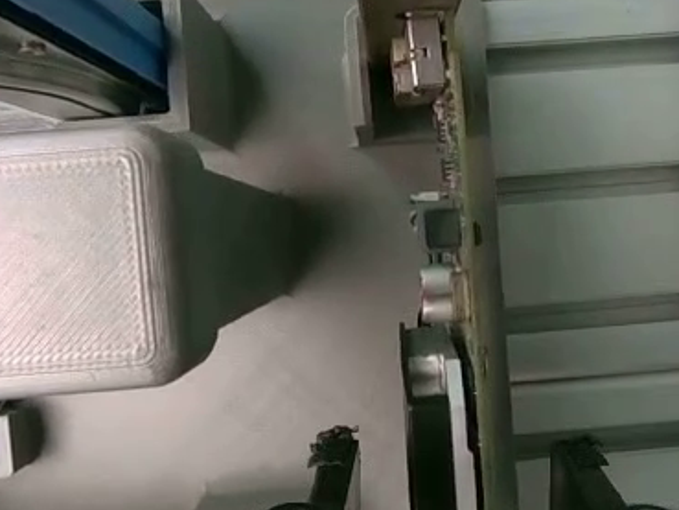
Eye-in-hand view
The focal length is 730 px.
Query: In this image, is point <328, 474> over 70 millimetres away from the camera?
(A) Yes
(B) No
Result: A
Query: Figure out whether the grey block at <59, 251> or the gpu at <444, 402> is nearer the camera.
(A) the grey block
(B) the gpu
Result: A
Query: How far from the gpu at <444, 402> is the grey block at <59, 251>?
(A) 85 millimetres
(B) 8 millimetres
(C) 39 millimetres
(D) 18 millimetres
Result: A
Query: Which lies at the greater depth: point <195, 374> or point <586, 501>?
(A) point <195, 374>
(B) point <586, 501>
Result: A
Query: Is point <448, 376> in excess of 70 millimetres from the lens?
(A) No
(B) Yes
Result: B
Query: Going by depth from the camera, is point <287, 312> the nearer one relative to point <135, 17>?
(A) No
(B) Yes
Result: A
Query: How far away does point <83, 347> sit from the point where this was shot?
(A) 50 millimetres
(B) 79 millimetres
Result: B
